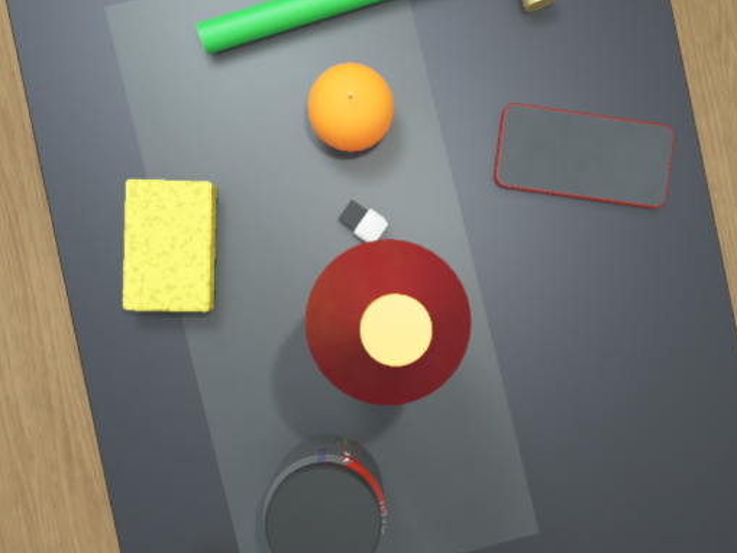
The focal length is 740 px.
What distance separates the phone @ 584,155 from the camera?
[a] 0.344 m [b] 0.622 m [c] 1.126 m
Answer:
[b] 0.622 m
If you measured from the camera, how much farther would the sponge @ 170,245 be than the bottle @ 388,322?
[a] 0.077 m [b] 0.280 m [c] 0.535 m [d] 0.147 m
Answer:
[b] 0.280 m
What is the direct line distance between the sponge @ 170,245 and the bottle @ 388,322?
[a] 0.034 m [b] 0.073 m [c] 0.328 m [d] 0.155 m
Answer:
[c] 0.328 m
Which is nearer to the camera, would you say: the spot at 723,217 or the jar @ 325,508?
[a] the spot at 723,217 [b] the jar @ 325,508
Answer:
[b] the jar @ 325,508
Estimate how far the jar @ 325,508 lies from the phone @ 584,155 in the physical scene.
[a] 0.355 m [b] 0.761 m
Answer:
[a] 0.355 m
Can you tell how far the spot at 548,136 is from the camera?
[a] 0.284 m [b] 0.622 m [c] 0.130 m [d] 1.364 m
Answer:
[b] 0.622 m
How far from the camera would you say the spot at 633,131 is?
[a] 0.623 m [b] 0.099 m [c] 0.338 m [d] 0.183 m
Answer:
[a] 0.623 m
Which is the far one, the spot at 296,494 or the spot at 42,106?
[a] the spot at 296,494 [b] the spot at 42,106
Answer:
[b] the spot at 42,106
